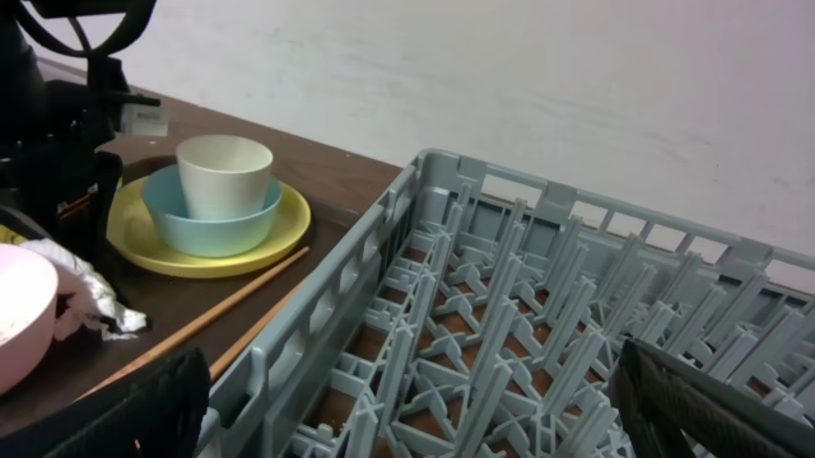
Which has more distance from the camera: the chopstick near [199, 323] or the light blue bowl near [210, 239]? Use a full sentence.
Between the chopstick near [199, 323] and the light blue bowl near [210, 239], the one that lies farther from the camera is the light blue bowl.

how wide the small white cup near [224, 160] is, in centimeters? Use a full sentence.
A grasp on the small white cup near [224, 160] requires a jaw opening of about 7.0 centimeters.

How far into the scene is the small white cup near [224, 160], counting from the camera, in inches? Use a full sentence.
The small white cup near [224, 160] is at a depth of 14.5 inches.

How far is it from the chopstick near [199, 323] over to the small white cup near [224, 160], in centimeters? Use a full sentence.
A string stretched from the chopstick near [199, 323] to the small white cup near [224, 160] would measure 14.8 centimeters.

